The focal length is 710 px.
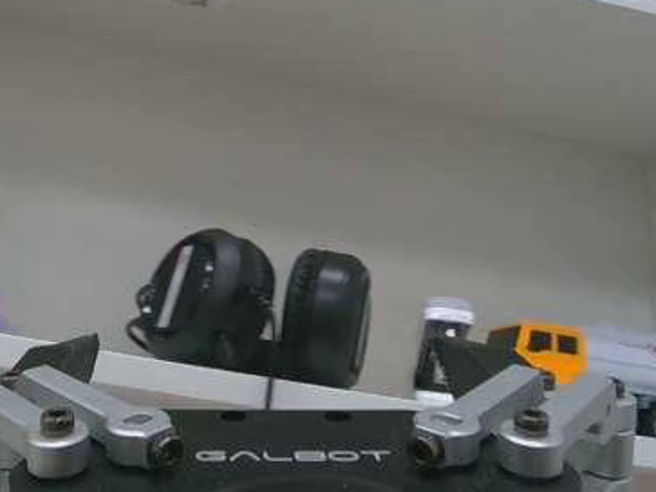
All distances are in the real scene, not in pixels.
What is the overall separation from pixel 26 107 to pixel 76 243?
0.469 ft

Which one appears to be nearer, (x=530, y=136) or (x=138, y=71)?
(x=138, y=71)

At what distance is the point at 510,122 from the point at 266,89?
26.2 centimetres

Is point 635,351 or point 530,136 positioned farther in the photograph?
point 530,136

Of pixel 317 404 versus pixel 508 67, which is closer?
pixel 317 404

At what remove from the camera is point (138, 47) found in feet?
2.231

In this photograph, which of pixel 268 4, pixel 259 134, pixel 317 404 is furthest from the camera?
pixel 259 134

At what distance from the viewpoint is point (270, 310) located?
17.27 inches

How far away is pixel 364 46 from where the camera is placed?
0.652 metres

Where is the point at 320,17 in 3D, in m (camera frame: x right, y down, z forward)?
(-0.007, -0.202, 0.614)

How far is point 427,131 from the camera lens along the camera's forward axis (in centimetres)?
76.2

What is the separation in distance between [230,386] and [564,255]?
47.5cm

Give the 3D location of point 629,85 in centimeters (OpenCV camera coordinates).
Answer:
(27.9, -15.1, 68.8)

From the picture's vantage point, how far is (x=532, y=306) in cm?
74.8

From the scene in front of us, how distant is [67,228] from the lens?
629 millimetres

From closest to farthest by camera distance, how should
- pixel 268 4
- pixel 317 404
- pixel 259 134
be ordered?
pixel 317 404
pixel 268 4
pixel 259 134

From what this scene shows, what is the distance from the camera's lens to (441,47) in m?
0.647

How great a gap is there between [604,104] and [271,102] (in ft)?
1.075

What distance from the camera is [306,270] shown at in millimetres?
475

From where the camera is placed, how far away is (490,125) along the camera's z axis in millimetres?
784

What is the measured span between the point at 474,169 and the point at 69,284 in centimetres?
42.9

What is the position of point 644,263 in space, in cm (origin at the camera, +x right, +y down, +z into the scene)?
(32.9, 1.6, 79.6)

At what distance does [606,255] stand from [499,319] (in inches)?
5.79
